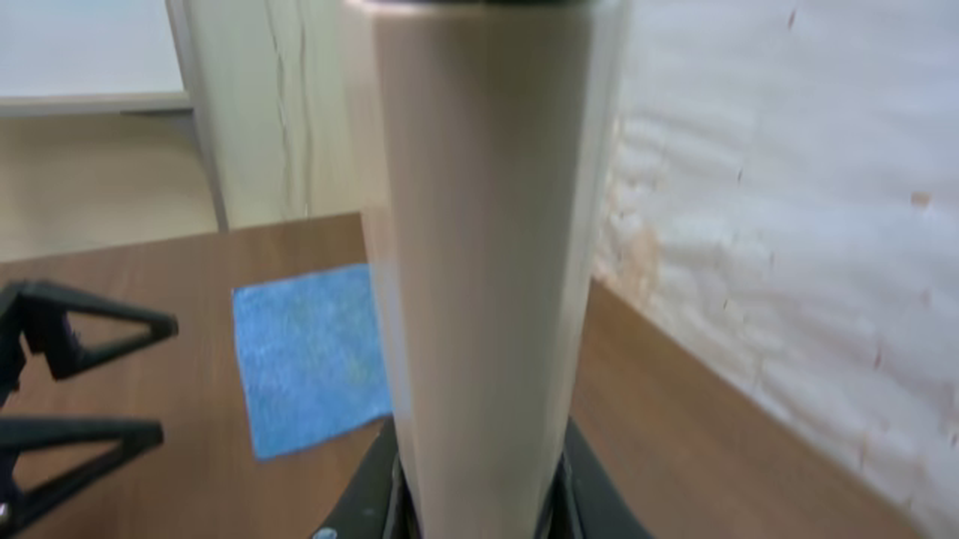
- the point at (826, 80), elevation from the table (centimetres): 31.8
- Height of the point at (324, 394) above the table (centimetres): 0.0
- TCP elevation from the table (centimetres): 30.0
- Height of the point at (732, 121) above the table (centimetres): 26.4
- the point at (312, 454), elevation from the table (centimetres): 0.0
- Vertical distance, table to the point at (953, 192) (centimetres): 25.9
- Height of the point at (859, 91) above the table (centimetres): 31.4
